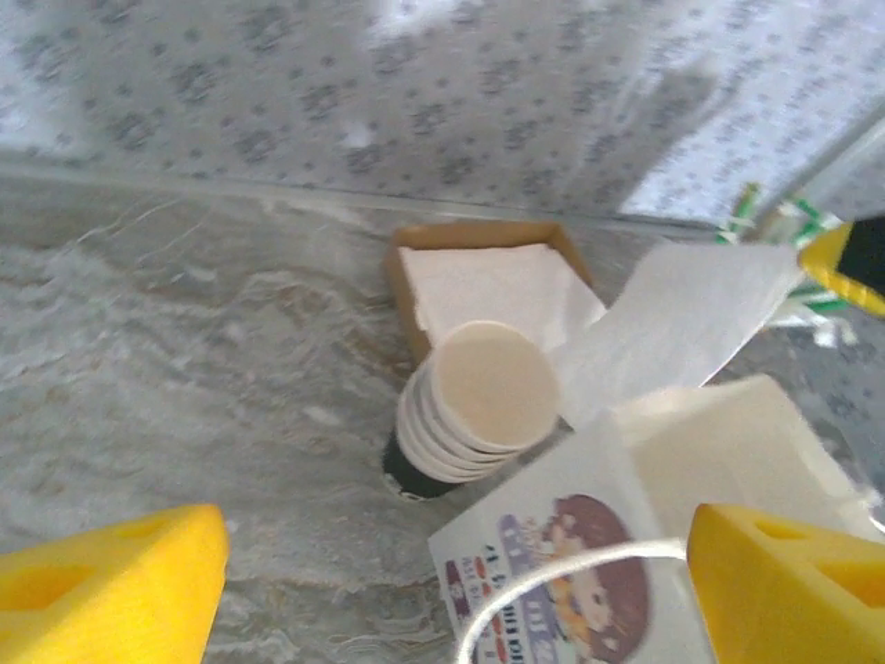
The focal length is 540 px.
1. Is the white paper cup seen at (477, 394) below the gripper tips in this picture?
No.
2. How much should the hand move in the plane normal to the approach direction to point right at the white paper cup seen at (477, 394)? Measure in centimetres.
You'd move 1.4 centimetres right and 11.0 centimetres down.
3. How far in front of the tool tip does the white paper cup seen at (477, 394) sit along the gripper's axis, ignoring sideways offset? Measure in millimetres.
Still 222 millimetres.
